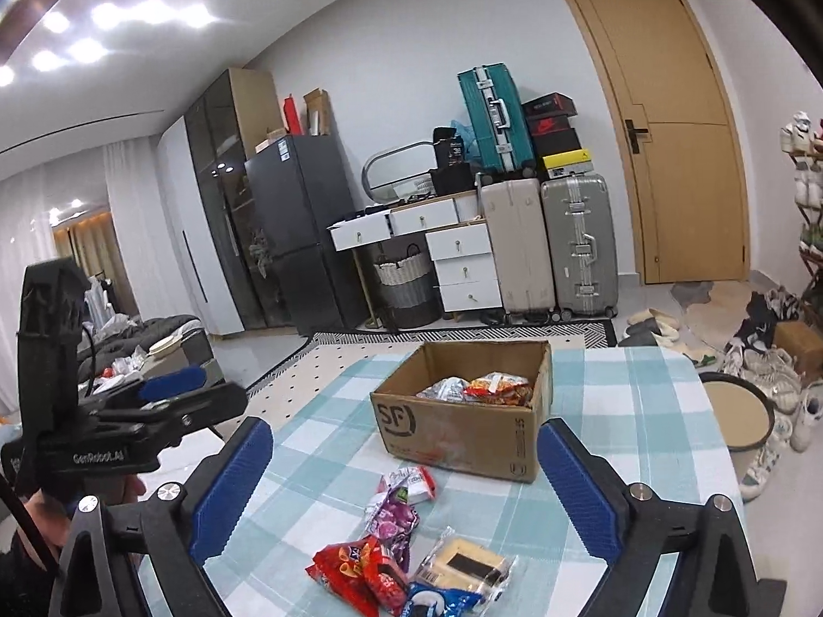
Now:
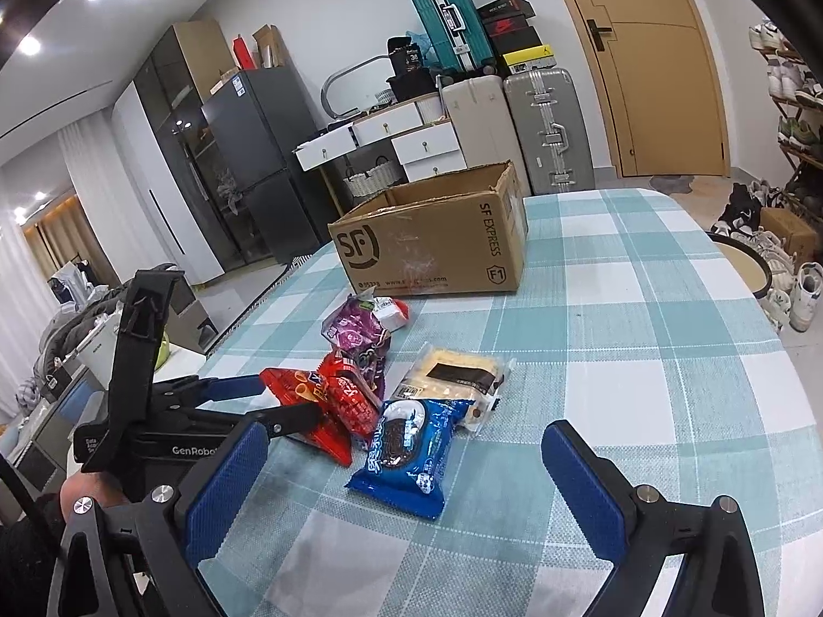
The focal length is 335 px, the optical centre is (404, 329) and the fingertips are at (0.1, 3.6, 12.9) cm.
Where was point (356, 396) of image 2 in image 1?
[392, 586]
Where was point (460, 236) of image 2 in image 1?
[492, 434]
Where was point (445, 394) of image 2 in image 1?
[460, 583]
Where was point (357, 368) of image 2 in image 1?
[391, 555]
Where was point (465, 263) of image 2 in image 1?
[492, 455]
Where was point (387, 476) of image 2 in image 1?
out of view
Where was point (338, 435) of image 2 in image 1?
[368, 598]
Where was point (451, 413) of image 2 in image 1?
[464, 605]
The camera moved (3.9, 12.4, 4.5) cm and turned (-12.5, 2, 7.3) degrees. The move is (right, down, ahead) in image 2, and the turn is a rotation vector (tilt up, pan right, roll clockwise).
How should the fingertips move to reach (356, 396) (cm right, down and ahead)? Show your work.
Same point in image 1: (392, 586)
Lens distortion: too large to triangulate
Depth ~ 23.7 cm
Right of the camera = (x - centre x) * depth / focal length = (356 - 404) * 23.7 / 335 = -3.4 cm
Down from the camera = (y - centre y) * depth / focal length = (396 - 329) * 23.7 / 335 = 4.7 cm
Offset = (right, down, depth) - fingertips = (-3.4, 4.7, 23.7) - (0.1, 3.6, 12.9) = (-3.5, 1.1, 10.8) cm
Between the fingers? no
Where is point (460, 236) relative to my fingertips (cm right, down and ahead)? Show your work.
Same point in image 1: (492, 434)
Lens distortion: too large to triangulate
Depth ~ 32.9 cm
Right of the camera ~ 5.7 cm
Down from the camera ~ -9.5 cm
Offset = (right, down, depth) - fingertips = (5.7, -9.5, 32.9) - (0.1, 3.6, 12.9) = (5.6, -13.1, 20.0) cm
Between the fingers? no
